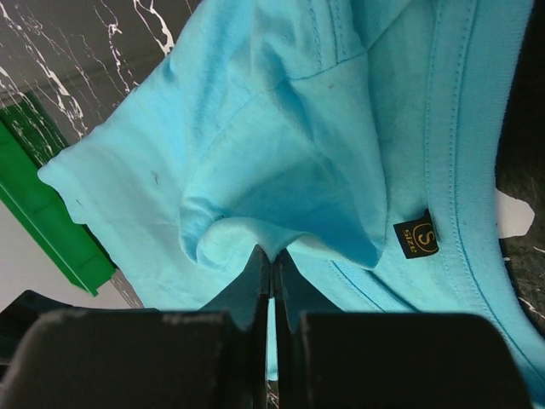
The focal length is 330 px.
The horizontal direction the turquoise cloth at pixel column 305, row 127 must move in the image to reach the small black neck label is right.
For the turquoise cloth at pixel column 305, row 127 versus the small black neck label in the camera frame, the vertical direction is up.
